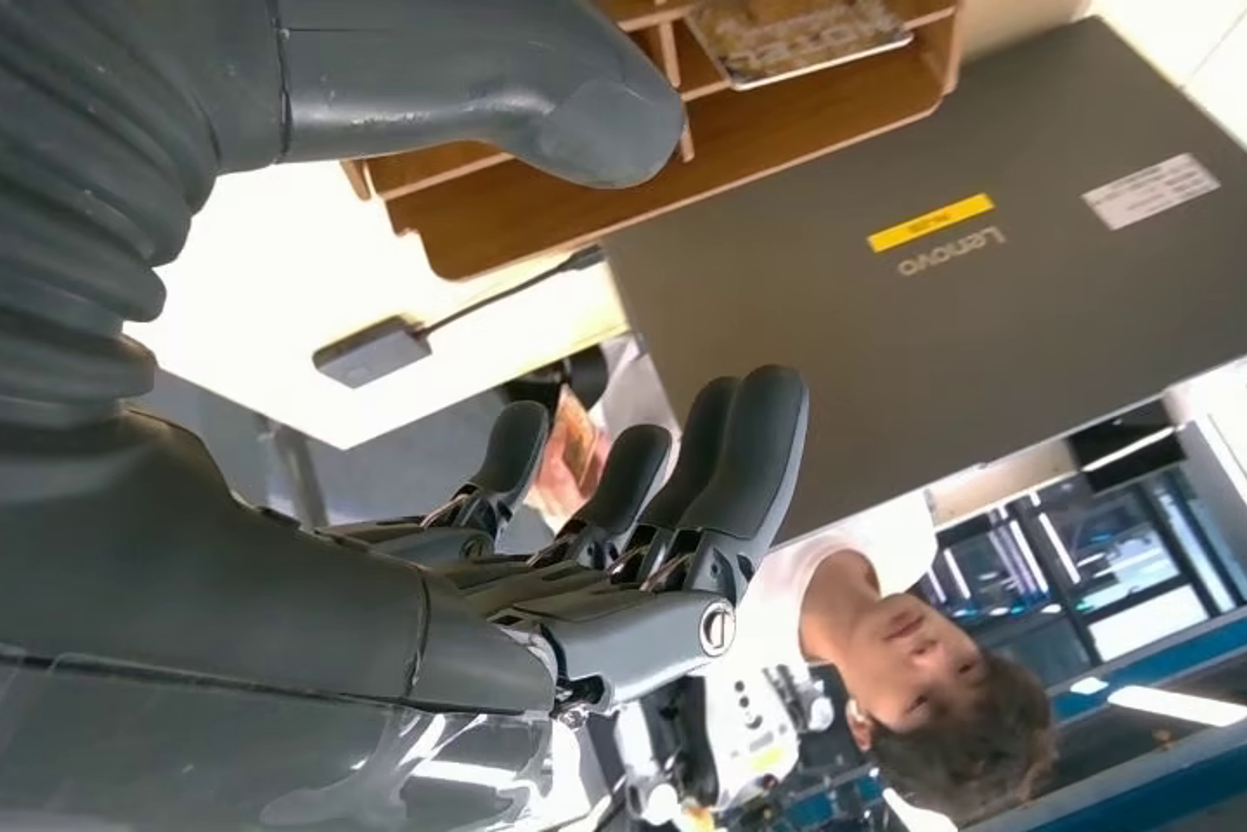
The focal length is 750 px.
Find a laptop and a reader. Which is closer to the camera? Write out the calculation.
Laptop: pixel (1007, 295), depth ≈ 39.7 cm
Reader: pixel (369, 352), depth ≈ 55.3 cm
Depths: 39.7 < 55.3
Answer: laptop
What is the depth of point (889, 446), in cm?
36.8
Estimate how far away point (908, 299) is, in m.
0.404
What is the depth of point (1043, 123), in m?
0.446
